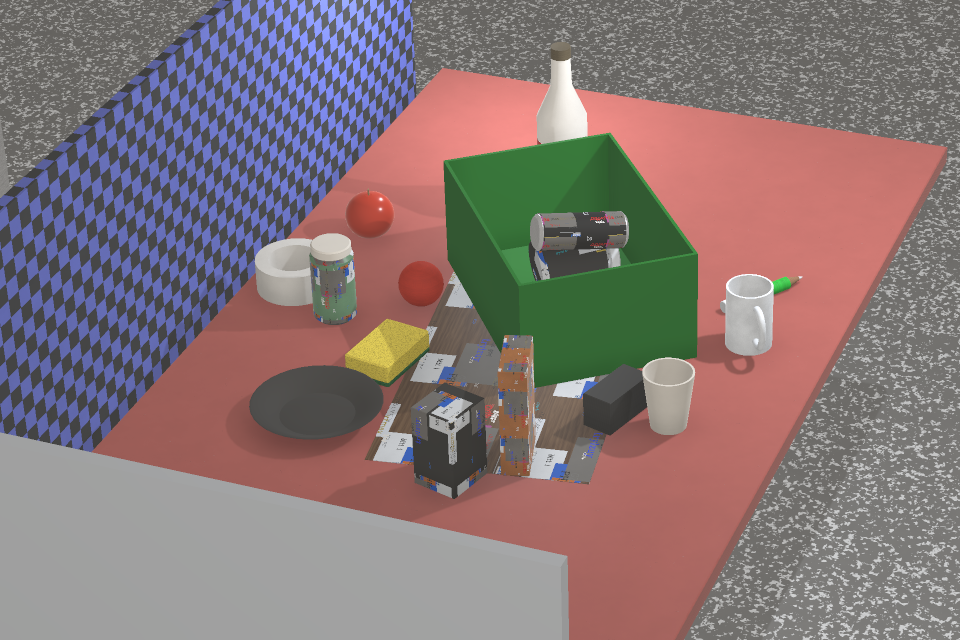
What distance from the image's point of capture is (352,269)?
158.17 inches

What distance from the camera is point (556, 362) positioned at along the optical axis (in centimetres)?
387.9

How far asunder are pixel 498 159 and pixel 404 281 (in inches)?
9.46

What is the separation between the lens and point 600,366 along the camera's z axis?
390.4 cm

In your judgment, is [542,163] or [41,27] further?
[41,27]

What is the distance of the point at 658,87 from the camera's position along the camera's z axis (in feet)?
20.62

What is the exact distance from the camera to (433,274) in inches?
159.50

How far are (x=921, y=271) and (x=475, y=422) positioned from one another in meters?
2.12

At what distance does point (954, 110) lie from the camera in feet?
20.16

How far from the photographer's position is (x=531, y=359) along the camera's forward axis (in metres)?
3.69

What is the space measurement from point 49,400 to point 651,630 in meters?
0.91

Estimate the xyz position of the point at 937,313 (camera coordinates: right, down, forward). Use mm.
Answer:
(892, -13, 5429)

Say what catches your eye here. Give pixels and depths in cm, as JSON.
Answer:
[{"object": "ball", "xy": [420, 283], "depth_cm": 404.2}, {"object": "block", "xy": [614, 400], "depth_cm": 376.3}]

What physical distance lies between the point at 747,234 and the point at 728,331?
328 millimetres

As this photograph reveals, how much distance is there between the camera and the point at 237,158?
4190mm

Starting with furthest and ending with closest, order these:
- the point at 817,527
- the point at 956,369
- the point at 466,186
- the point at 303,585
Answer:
the point at 956,369 → the point at 817,527 → the point at 466,186 → the point at 303,585

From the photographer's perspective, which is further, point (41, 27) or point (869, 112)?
point (41, 27)

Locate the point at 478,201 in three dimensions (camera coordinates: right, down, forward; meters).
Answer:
(-0.002, -0.177, 4.155)
